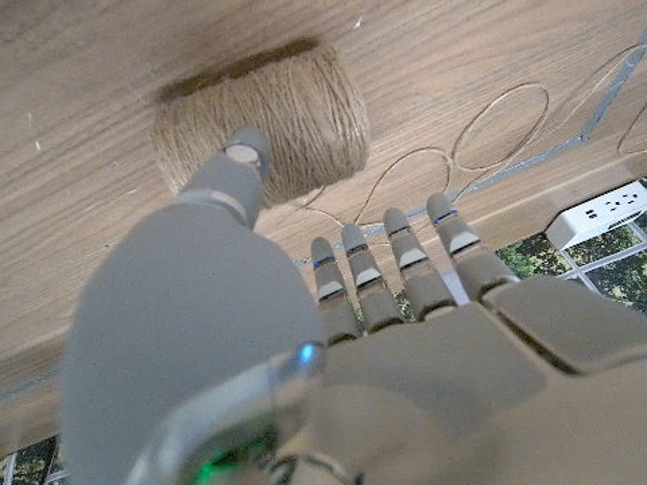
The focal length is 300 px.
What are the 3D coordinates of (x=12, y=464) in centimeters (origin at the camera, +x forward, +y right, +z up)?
(68.3, -67.9, -44.8)

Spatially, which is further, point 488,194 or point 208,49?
point 488,194

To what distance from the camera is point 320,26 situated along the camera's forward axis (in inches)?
6.77

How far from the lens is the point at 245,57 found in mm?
175

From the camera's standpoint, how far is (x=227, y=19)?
15.9 centimetres

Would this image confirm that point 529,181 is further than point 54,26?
Yes

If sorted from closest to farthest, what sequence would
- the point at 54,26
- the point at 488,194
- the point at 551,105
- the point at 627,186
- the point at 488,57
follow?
the point at 54,26 → the point at 488,57 → the point at 551,105 → the point at 488,194 → the point at 627,186

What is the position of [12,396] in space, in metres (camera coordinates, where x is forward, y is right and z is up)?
(0.451, -0.446, -0.205)

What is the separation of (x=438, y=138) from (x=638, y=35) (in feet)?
0.573

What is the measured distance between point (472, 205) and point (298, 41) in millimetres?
313

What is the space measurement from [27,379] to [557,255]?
34.13 inches

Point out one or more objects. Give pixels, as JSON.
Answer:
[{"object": "loose thread", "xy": [546, 100]}]

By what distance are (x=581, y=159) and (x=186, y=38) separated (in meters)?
0.467

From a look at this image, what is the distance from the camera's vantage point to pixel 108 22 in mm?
147

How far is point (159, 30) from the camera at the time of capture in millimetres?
154

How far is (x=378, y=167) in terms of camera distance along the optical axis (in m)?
0.280

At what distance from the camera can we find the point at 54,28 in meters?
0.144

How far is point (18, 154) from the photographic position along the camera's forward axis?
0.184m
